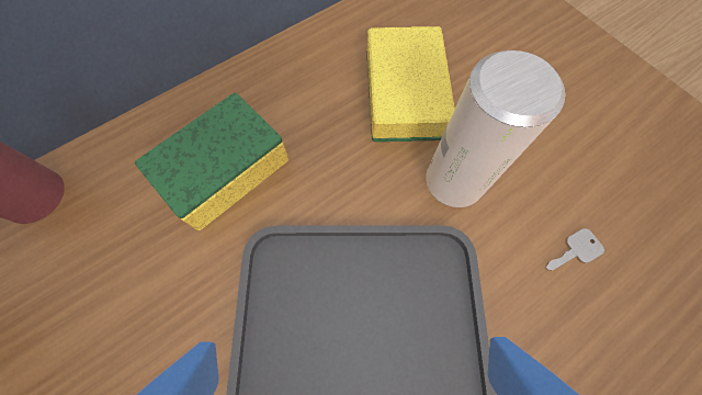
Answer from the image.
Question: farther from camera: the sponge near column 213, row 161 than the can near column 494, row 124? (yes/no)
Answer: Yes

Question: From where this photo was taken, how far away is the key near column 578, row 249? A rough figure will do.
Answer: 11 in from the camera.

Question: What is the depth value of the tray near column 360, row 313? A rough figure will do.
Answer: The depth is 11 in.

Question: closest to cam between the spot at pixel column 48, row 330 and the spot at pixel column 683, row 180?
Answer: The spot at pixel column 48, row 330, I think.

